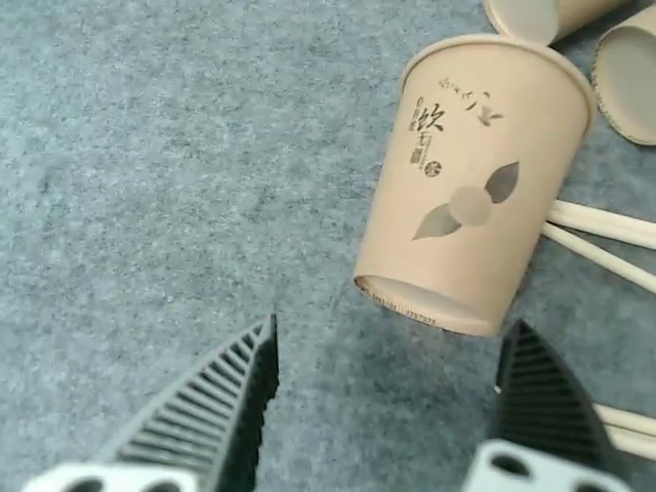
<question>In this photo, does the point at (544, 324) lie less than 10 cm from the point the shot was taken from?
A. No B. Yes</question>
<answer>A. No</answer>
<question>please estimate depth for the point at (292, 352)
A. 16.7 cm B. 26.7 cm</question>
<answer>A. 16.7 cm</answer>
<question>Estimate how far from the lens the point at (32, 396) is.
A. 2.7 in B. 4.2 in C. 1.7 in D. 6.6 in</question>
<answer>D. 6.6 in</answer>
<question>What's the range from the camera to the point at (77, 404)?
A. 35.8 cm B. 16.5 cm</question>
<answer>B. 16.5 cm</answer>
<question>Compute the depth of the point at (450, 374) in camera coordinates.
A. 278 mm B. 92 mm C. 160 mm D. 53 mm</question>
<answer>C. 160 mm</answer>
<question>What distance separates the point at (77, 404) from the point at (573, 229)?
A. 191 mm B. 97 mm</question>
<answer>A. 191 mm</answer>
